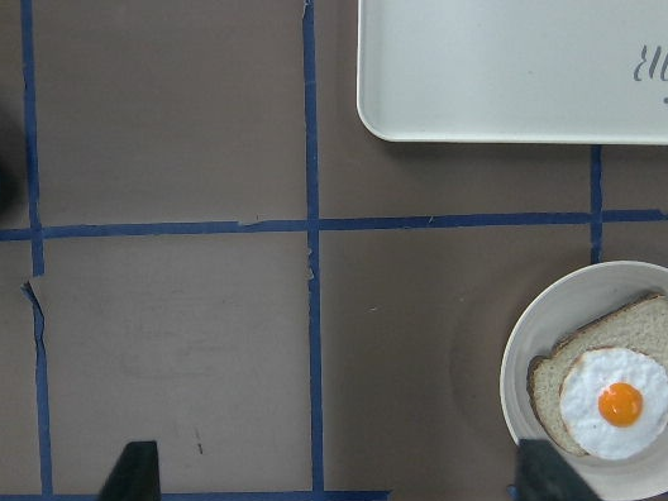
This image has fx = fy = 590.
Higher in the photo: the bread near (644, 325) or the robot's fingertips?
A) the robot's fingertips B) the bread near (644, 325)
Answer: B
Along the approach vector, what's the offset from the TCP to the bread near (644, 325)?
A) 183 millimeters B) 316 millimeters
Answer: B
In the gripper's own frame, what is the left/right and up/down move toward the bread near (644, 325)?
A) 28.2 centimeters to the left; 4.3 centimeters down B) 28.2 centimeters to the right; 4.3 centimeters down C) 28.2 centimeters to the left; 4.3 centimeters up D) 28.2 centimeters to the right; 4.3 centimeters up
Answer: B
